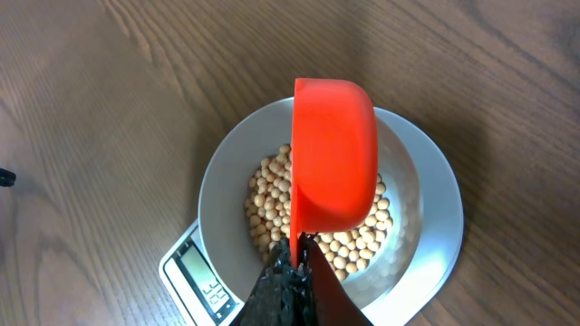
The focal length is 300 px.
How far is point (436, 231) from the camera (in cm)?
17.1
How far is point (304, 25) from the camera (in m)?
0.29
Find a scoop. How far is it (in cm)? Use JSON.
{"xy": [335, 157], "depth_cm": 9.2}
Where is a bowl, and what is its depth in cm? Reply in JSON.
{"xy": [252, 141], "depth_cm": 18.7}
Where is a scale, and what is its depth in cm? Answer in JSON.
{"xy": [210, 307], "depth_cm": 22.0}
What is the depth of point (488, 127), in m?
0.21
